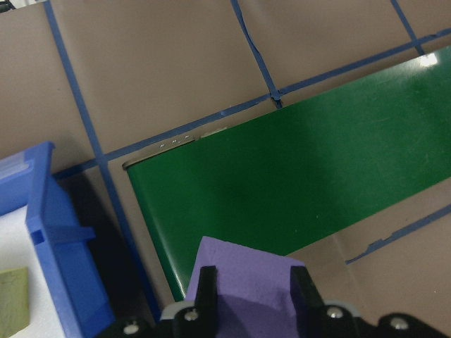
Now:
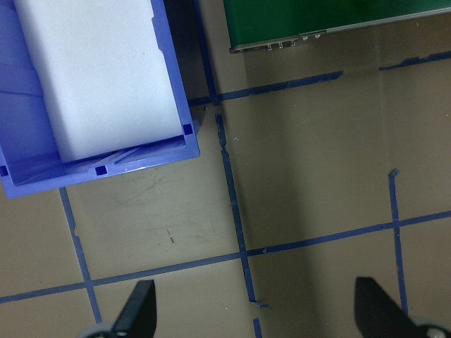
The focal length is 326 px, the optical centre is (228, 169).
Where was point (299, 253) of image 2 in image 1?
out of view
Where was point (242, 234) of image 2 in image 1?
out of view
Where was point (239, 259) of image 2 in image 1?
out of view
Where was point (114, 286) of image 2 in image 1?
out of view
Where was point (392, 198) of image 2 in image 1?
out of view
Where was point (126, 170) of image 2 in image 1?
out of view
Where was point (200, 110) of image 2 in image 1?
out of view
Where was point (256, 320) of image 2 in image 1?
out of view
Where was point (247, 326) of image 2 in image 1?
out of view
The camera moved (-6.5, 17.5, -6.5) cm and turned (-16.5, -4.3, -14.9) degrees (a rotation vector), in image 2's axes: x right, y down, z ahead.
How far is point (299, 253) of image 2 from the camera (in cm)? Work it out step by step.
Match in image 1: out of view, so can't triangulate
Estimated depth ~ 50.7 cm
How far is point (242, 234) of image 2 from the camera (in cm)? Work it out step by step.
Match in image 1: out of view, so can't triangulate
Estimated depth ~ 49.7 cm
